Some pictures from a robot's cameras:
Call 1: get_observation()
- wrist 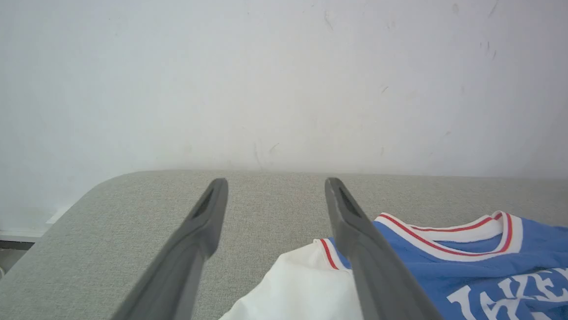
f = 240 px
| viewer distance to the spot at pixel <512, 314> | 191 millimetres |
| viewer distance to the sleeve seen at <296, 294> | 212 millimetres |
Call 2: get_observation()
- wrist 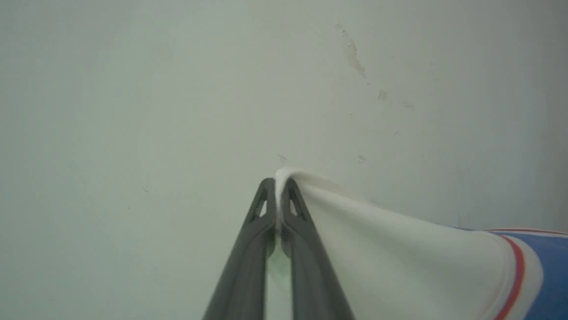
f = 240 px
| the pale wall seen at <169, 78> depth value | 340 millimetres |
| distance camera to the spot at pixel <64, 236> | 325 millimetres |
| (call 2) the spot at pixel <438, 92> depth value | 380 millimetres |
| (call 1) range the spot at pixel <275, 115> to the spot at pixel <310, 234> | 257 millimetres |
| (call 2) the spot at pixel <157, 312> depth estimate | 343 millimetres |
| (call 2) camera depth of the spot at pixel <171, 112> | 336 millimetres |
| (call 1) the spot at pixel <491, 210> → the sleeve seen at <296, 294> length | 312 millimetres |
